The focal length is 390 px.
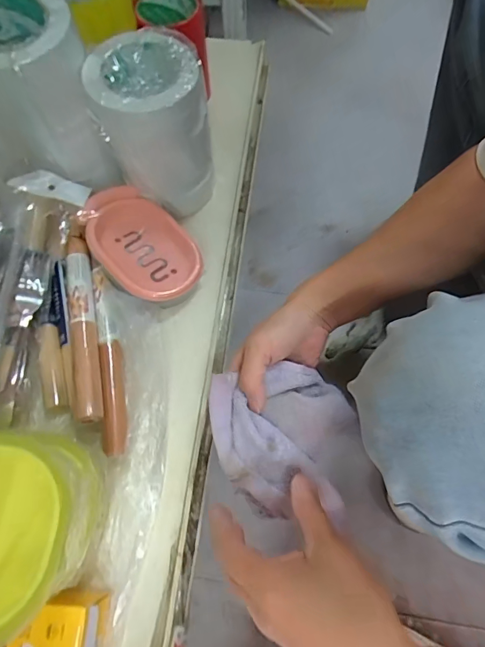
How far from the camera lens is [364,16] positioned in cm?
84.0

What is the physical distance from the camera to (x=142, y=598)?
361 millimetres

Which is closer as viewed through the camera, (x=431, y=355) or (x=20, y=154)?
(x=431, y=355)

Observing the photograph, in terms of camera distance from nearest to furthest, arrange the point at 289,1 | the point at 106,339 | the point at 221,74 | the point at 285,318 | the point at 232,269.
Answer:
the point at 285,318 → the point at 106,339 → the point at 232,269 → the point at 221,74 → the point at 289,1

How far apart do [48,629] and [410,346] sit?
0.34 meters

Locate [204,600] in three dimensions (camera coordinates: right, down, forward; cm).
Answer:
(-4.6, 34.0, 47.8)

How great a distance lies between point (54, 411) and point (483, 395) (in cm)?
37.9

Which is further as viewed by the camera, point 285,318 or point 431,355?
point 285,318

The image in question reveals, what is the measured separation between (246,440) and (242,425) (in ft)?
0.04

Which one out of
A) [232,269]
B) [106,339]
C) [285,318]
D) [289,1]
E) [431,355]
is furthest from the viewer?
[289,1]

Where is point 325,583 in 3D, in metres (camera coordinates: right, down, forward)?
(0.048, 0.150, 0.225)

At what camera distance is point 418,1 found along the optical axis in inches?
33.84

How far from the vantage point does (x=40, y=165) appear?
445 mm

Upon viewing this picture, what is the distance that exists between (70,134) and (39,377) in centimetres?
26.3

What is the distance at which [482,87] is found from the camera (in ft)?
1.21

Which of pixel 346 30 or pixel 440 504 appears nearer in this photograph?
pixel 440 504

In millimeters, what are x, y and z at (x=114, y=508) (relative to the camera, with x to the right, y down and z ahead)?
(-118, 170, 359)

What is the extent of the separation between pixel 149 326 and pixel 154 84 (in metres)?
0.25

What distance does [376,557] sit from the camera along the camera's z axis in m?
0.49

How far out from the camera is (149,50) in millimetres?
386

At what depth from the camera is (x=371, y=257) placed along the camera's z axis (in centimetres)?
35.1

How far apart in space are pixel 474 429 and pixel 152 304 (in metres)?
0.33

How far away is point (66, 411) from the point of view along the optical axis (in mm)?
405
